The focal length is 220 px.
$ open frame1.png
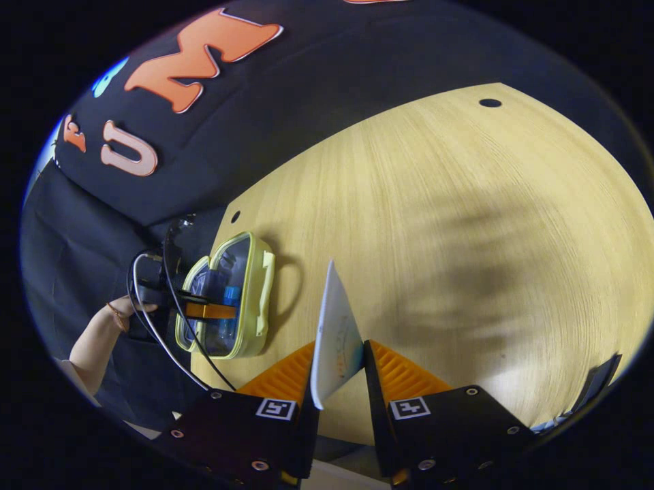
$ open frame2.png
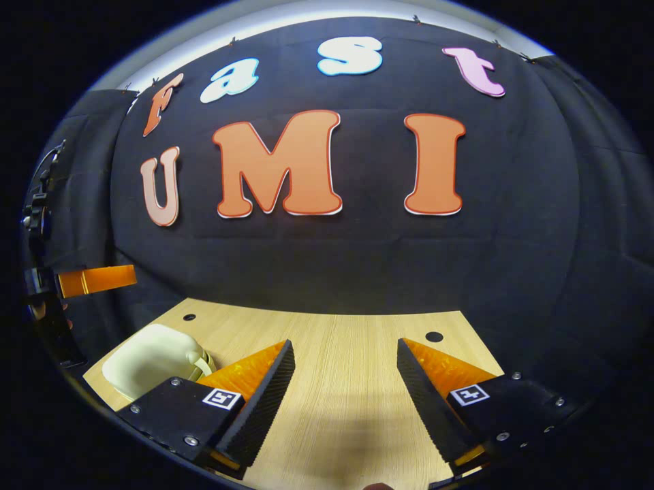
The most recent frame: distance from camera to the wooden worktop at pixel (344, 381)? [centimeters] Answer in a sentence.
The wooden worktop at pixel (344, 381) has a depth from the camera of 39.6 cm.
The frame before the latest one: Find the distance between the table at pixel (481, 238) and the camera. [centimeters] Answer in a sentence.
From the lens, the table at pixel (481, 238) is about 21.9 cm away.
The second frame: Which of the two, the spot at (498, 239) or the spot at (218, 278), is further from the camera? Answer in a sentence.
Between the spot at (498, 239) and the spot at (218, 278), the greater distance from the camera belongs to the spot at (218, 278).
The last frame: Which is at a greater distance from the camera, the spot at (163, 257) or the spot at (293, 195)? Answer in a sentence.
Between the spot at (163, 257) and the spot at (293, 195), the greater distance from the camera belongs to the spot at (163, 257).
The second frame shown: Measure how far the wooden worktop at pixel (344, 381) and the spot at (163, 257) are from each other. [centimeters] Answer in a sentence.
Measured point to point, the wooden worktop at pixel (344, 381) and the spot at (163, 257) are 81.6 cm apart.
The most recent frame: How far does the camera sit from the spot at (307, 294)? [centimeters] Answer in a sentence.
Measured from the camera, the spot at (307, 294) is 66.0 cm away.
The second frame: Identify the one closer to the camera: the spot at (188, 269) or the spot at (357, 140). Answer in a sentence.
Weighing the spot at (188, 269) against the spot at (357, 140) for camera distance, the nearer is the spot at (357, 140).
